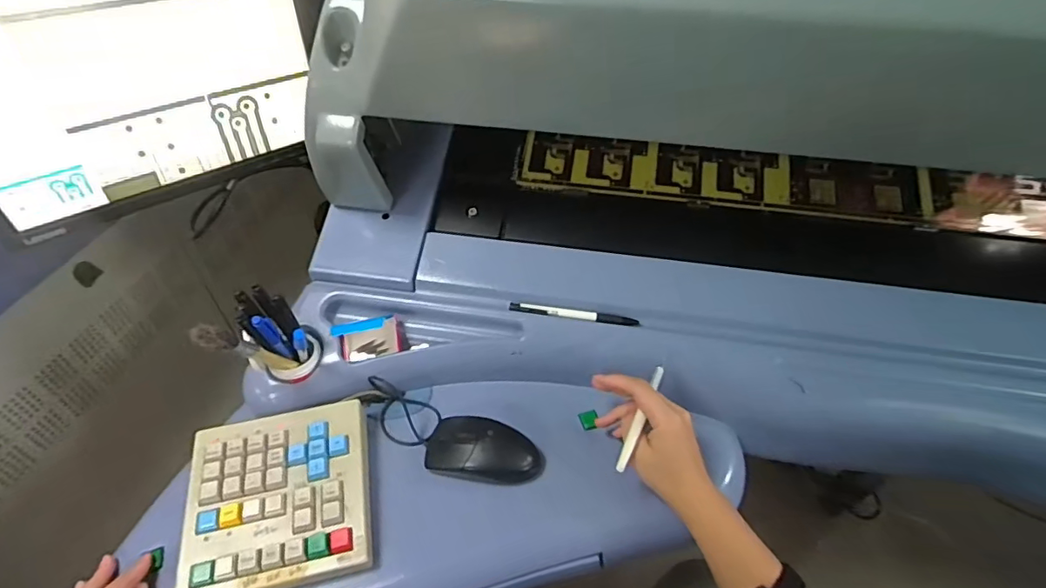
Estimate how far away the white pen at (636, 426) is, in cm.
49.6
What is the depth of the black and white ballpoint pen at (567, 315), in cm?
59.0
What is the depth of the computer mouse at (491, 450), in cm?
54.0
